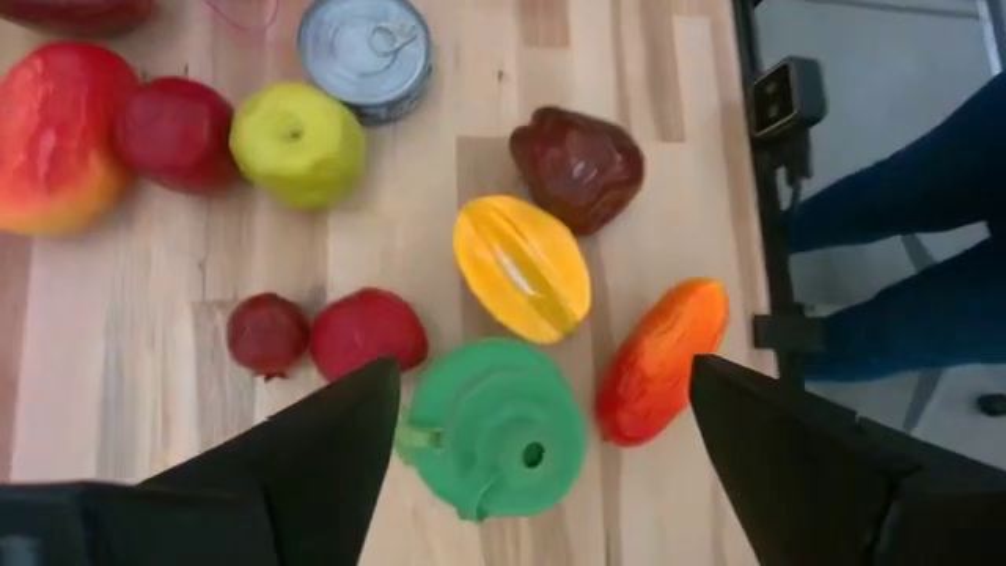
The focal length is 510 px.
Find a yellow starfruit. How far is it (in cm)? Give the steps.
Pixel: (522, 263)
Endpoints: (463, 205), (581, 323)
Size in the image = √((581 - 463)² + (323 - 205)²) = 167 px
True size ≈ 10.6 cm
Depth = focal length × true size / size in the image = 510 × 10.6 / 167 = 32.4 cm
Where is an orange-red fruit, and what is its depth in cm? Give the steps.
Pixel: (664, 360)
Endpoints: (615, 444), (706, 279)
Size in the image = √((706 - 615)² + (444 - 279)²) = 188 px
True size ≈ 12.2 cm
Depth = focal length × true size / size in the image = 510 × 12.2 / 188 = 33.1 cm
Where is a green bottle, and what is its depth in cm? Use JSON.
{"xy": [502, 425], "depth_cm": 16.9}
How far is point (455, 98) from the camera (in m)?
0.372
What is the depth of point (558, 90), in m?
0.387
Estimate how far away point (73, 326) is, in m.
0.308
